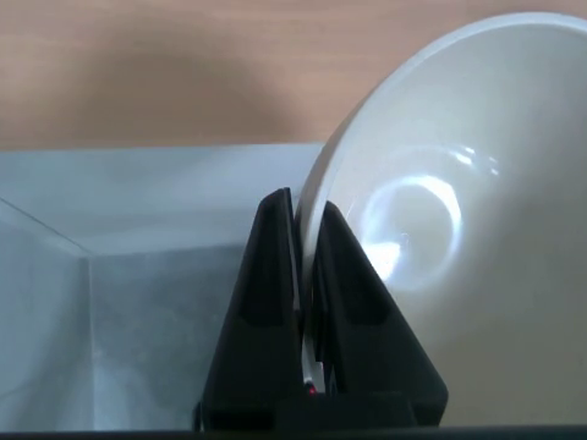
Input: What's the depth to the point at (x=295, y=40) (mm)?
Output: 308 millimetres.
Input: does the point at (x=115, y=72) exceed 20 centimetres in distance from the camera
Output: Yes.
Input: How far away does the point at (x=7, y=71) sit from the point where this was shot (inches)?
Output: 9.9 inches.
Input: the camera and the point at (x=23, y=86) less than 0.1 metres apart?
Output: No.
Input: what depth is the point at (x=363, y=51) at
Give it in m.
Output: 0.325 metres.
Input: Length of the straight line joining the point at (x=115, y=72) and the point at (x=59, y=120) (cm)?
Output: 5.0 centimetres.
